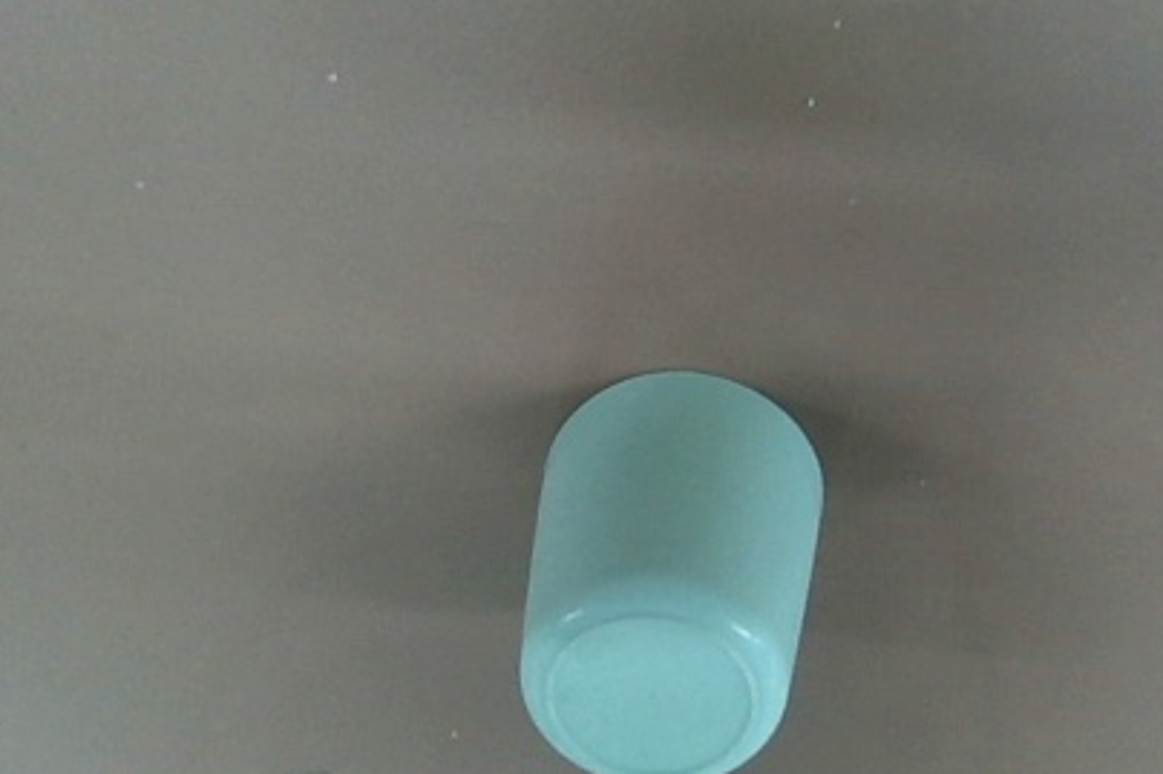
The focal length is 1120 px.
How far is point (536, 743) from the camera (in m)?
0.347
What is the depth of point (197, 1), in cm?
25.1
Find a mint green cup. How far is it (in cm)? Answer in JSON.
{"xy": [675, 576], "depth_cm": 22.5}
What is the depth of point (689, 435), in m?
0.268
